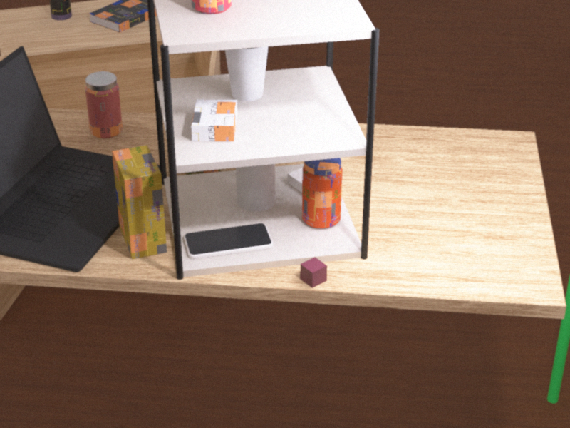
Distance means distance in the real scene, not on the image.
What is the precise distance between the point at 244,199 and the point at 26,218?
39.3cm

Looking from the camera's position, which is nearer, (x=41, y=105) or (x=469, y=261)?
(x=469, y=261)

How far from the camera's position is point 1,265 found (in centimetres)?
186.3

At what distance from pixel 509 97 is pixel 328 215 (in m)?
2.526

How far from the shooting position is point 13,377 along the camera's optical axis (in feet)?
9.588

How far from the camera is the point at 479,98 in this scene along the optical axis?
13.954ft

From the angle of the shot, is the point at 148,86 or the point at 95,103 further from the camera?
the point at 148,86

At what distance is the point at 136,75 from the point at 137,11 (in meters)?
0.289

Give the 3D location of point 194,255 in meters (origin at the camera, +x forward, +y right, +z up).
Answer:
(1.850, -0.154, -0.070)

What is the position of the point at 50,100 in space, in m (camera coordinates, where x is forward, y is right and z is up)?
(3.215, -0.693, 0.337)

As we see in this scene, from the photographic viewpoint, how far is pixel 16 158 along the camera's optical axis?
6.715 ft

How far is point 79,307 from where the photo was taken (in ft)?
10.411

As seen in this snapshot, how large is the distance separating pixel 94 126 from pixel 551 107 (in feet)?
8.035

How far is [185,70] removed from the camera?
3379 mm

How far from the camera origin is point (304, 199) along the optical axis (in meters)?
1.909

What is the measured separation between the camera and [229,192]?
6.656ft

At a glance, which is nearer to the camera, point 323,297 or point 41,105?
point 323,297

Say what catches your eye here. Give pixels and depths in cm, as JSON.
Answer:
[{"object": "cup", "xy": [246, 72], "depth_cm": 185.2}, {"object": "mug", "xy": [256, 187], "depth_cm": 194.5}]
